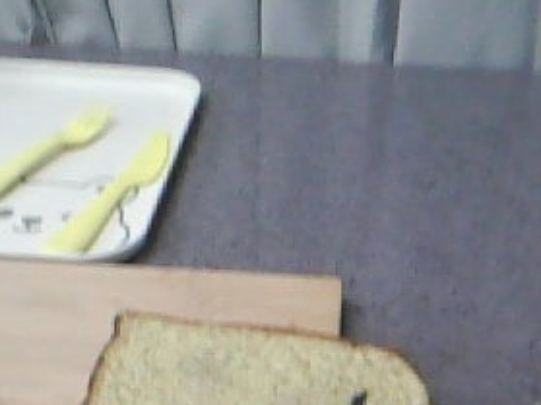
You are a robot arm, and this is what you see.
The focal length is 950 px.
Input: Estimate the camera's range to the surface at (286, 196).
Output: 23.6 in
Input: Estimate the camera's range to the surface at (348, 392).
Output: 15.3 in
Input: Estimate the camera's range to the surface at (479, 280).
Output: 20.5 in
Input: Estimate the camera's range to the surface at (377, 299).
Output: 19.8 in
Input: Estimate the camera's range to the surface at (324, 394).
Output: 15.3 in
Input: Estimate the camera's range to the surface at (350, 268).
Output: 20.8 in
